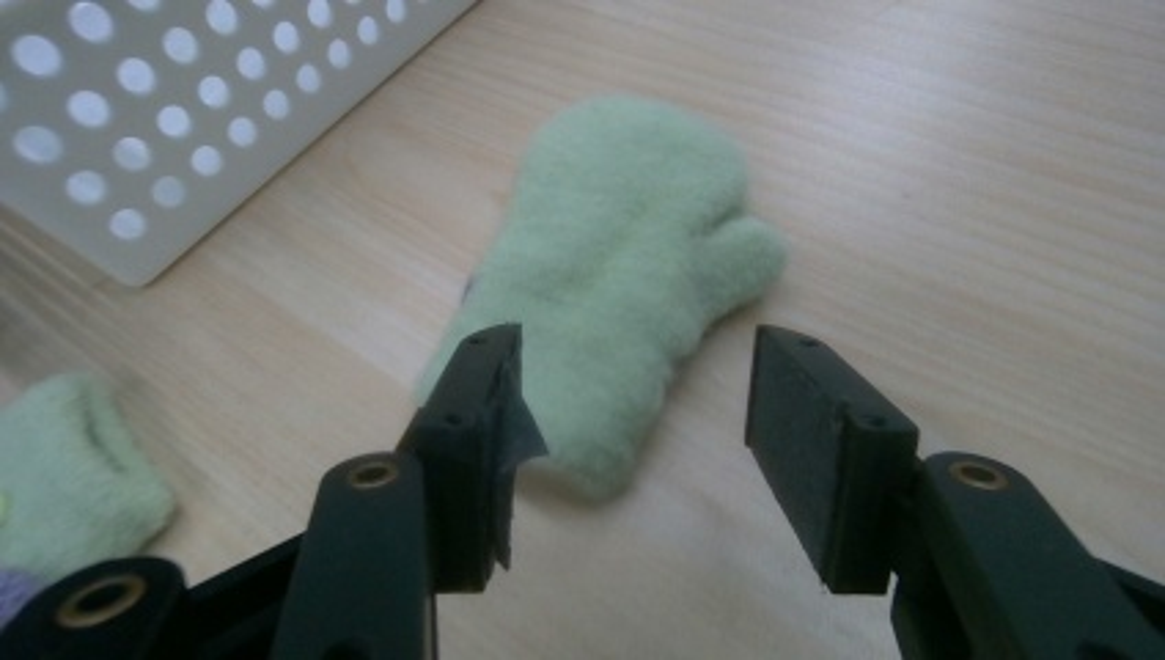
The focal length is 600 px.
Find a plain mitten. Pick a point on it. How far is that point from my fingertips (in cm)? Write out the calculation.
Where the fingertips would meet: at (628, 364), depth ≈ 11.2 cm
Plain mitten: at (619, 306), depth ≈ 15.5 cm
Ahead = object depth − fingertip depth = 15.5 − 11.2 = 4.3 cm
Right of the fingertips ≈ 0.1 cm
Down from the fingertips ≈ -1.3 cm
Straight-line distance = √(ahead² + right² + down²) = √(4.3² + 0.1² + (-1.3)²) = 4.5 cm
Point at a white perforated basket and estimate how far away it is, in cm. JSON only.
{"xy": [207, 114], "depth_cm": 18.1}
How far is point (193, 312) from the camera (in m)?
0.19
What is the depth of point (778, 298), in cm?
17.1
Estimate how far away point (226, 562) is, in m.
0.14
